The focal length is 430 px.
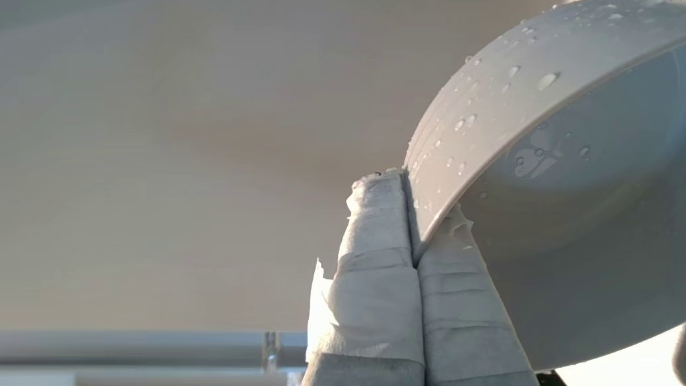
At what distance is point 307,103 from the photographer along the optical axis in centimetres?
42.0

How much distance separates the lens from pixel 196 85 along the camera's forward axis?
0.407m

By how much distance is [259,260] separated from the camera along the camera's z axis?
1.520 ft

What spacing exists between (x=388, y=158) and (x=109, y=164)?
0.271 m

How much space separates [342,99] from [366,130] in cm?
3.8

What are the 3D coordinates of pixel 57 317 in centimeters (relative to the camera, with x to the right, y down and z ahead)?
(-30.4, 13.3, 46.5)

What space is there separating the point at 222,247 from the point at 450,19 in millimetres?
320

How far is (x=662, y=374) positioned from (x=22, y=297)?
23.74 inches

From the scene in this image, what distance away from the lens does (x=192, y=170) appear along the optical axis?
0.429m

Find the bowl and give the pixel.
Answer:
(602, 170)

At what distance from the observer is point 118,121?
412mm

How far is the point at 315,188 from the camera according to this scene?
1.463ft

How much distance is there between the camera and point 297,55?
0.406 meters

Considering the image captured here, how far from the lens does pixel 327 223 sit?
1.504ft

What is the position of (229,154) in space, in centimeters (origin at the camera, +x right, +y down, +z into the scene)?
(-11.0, -3.7, 42.7)
